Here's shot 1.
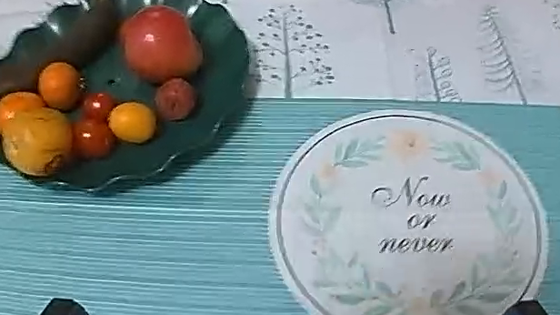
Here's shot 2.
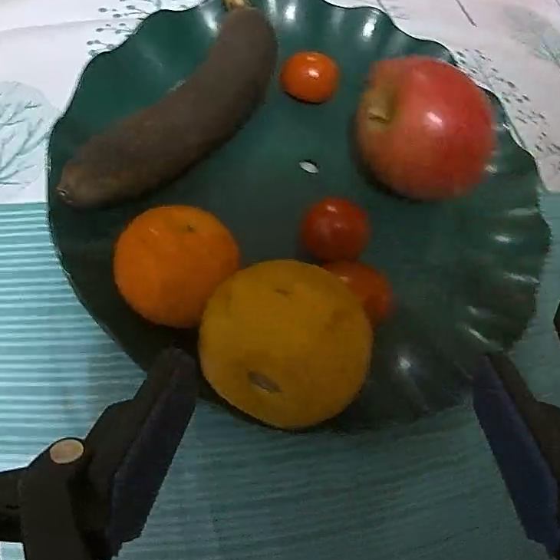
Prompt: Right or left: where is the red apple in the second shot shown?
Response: Right.

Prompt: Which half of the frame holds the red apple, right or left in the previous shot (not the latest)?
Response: Left.

